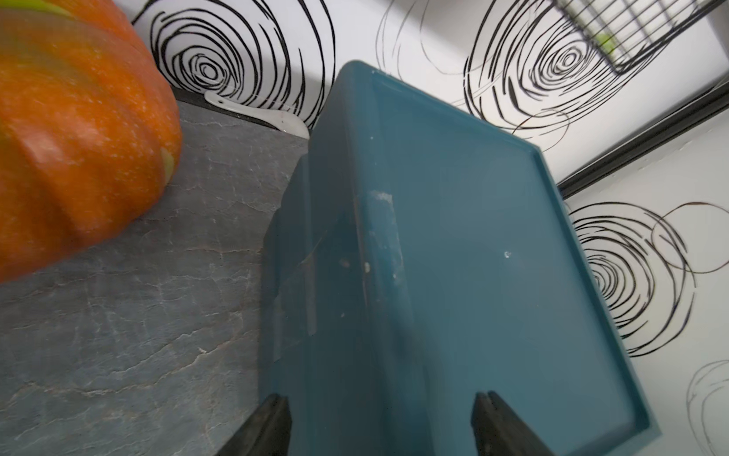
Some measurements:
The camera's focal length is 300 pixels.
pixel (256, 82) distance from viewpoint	16 in.
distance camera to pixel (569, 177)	27 in.
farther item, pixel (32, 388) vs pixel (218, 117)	Pixel (218, 117).
